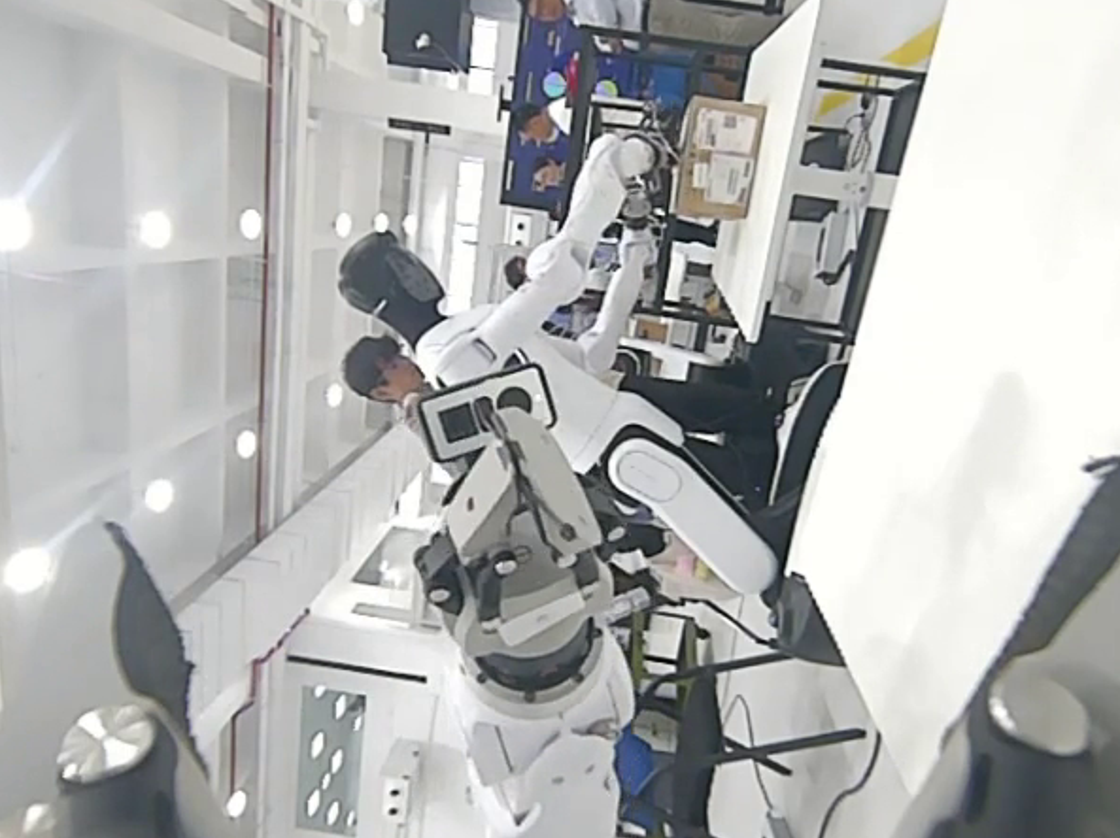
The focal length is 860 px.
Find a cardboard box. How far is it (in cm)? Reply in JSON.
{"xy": [726, 131], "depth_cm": 175.5}
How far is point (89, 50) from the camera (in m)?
3.922
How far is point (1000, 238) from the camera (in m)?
0.424
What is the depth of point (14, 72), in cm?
357.8
